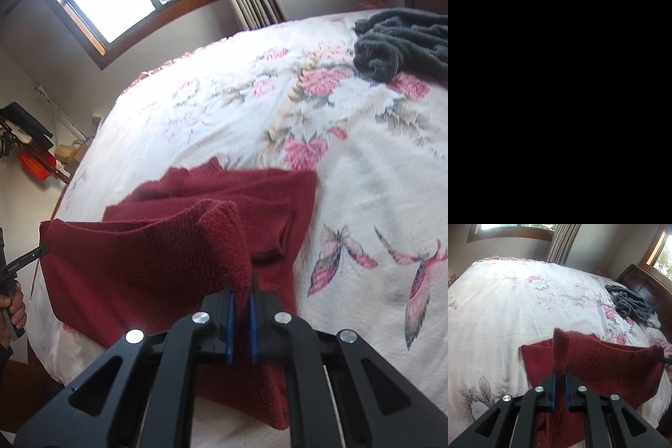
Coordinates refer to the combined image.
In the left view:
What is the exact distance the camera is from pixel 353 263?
0.195 m

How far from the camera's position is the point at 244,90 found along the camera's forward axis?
0.503 meters

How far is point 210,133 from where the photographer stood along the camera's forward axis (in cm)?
46.3

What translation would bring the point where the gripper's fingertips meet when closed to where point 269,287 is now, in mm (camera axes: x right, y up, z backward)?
(37, -32, -91)

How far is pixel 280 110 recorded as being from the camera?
377 mm

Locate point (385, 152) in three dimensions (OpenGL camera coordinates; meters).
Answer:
(0.229, 0.105, -0.225)

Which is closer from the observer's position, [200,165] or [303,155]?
[303,155]

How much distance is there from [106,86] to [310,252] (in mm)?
2473

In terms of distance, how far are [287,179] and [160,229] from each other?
188 mm

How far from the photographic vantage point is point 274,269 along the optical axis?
0.742ft

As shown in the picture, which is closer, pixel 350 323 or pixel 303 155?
pixel 350 323

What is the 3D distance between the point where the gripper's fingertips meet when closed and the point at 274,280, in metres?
0.104

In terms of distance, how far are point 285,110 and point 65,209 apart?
88.3 centimetres

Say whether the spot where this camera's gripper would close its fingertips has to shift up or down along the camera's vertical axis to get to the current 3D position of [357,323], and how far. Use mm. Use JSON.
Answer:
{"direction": "down", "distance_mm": 64}

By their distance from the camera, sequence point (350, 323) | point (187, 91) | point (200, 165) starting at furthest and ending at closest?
point (187, 91), point (200, 165), point (350, 323)

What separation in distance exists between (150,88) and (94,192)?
67.0 centimetres

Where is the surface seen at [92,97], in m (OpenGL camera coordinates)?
(-1.536, 1.429, -1.734)

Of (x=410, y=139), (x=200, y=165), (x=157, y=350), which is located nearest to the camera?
(x=157, y=350)

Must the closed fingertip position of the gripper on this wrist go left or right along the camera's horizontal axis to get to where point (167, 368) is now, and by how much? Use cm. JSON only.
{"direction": "left", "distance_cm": 3.1}

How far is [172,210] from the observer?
1.182 feet

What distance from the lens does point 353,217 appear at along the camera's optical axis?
0.712ft

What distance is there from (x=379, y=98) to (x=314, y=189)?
261 millimetres

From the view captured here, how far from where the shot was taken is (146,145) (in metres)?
0.608

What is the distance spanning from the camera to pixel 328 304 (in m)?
0.191

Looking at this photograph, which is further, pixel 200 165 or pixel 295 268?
pixel 200 165

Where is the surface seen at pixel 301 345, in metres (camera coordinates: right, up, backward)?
(0.026, -0.043, -0.062)

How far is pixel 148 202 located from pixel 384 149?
42.8cm
